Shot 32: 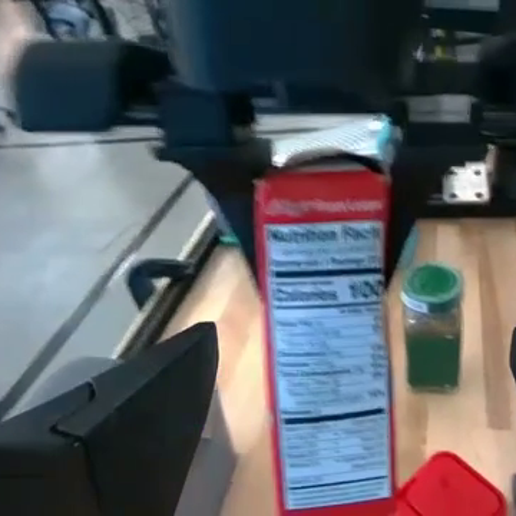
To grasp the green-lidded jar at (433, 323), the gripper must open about 4.0 cm.
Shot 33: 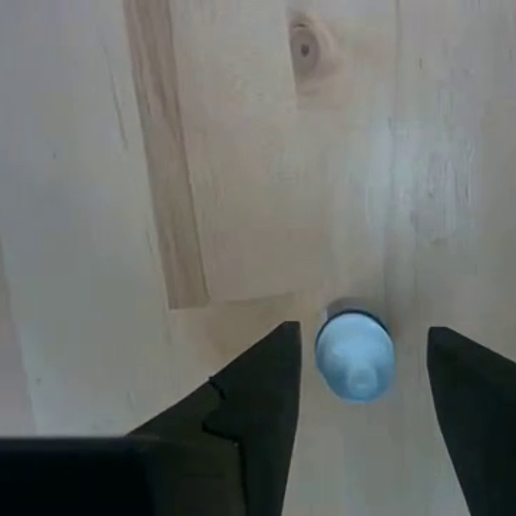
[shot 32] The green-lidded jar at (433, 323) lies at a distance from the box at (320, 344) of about 20.1 cm.
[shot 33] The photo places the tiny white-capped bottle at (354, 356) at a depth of 10.7 cm.
